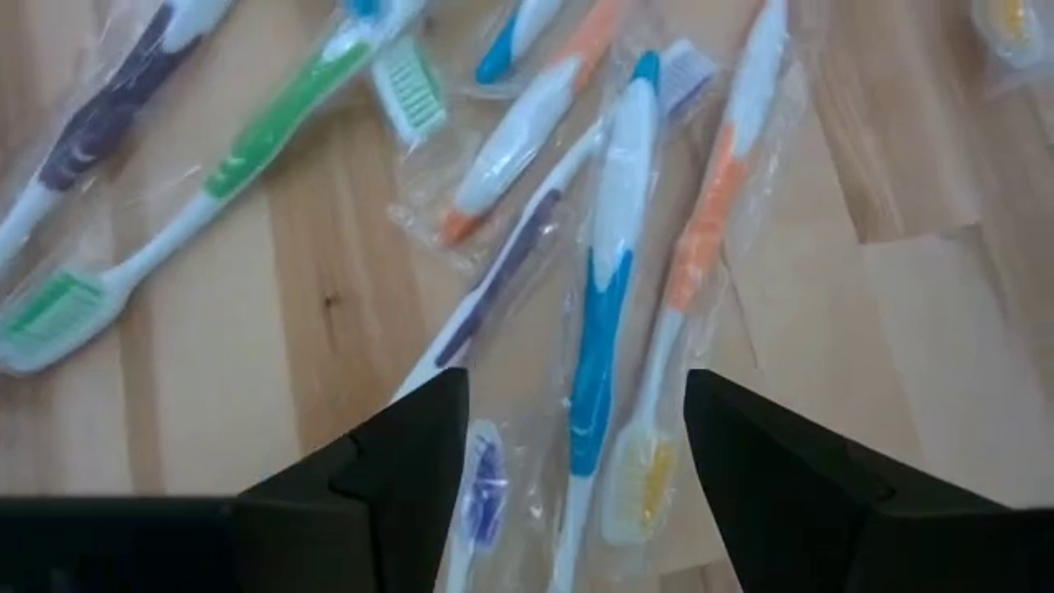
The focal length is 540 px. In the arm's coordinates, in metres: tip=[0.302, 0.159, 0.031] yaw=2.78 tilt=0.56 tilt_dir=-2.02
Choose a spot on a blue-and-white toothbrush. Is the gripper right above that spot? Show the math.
Blue-and-white toothbrush: at (601, 297)
Spot straight below the gripper: (556, 394)
Offset right in the image: about 0.012 m
Offset up in the image: about 0.026 m
Image right, in the arm's axes = (cos(yaw), sin(yaw)) = (cos(2.78), sin(2.78)) = (-0.935, 0.354)
Image up, in the arm's axes = (-sin(yaw), cos(yaw)) = (-0.354, -0.935)
Move = offset right * image right + offset up * image up = 0.012 * (-0.935, 0.354) + 0.026 * (-0.354, -0.935) = (-0.020, -0.020) m
Goal = tip + move = (0.302, 0.159) + (-0.020, -0.020) = (0.282, 0.139) m
Length of the move = sqrt((-0.020)^2 + (-0.020)^2) = 0.028 m
Lined up (within 0.02 m)? 0.028 >= 0.02, so no
